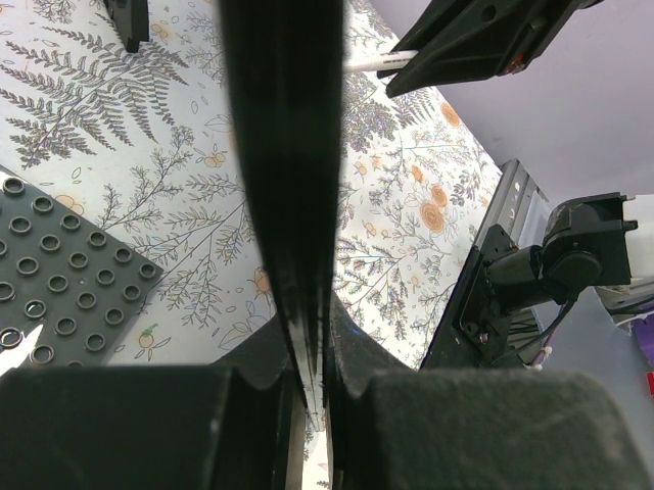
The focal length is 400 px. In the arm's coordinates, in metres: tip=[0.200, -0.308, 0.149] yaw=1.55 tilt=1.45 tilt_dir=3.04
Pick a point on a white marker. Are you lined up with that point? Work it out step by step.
White marker: at (395, 60)
Going straight down, the gripper lands at: (192, 368)
Error right in the picture ≈ 0.055 m
Error up in the picture ≈ 0.183 m
Picture right, in the arm's axes = (cos(yaw), sin(yaw)) = (cos(1.55), sin(1.55)) = (0.021, 1.000)
Picture up, in the arm's axes = (-sin(yaw), cos(yaw)) = (-1.000, 0.021)
Move = error right · picture right + error up · picture up = 0.055 · (0.021, 1.000) + 0.183 · (-1.000, 0.021) = (-0.182, 0.059) m
New position = tip + move = (0.200, -0.308) + (-0.182, 0.059) = (0.018, -0.249) m
Length of the move = √((-0.182)² + 0.059²) = 0.191 m
Lined up (within 0.02 m)? 0.191 ≥ 0.02, so no
